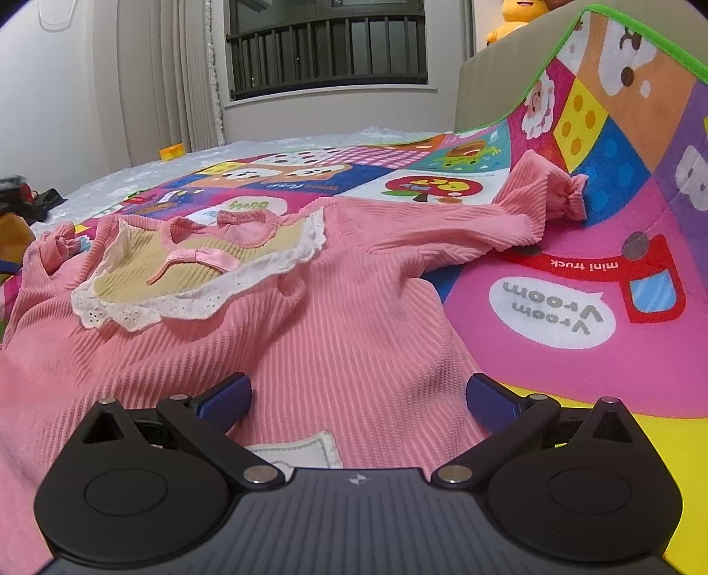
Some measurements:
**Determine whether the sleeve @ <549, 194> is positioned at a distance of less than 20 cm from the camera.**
No

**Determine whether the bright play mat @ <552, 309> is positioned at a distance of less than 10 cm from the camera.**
No

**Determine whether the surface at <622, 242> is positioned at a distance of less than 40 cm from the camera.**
Yes

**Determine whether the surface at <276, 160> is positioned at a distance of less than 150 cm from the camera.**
Yes

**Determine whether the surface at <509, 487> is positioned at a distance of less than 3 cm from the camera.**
No

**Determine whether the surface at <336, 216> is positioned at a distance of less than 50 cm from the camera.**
Yes

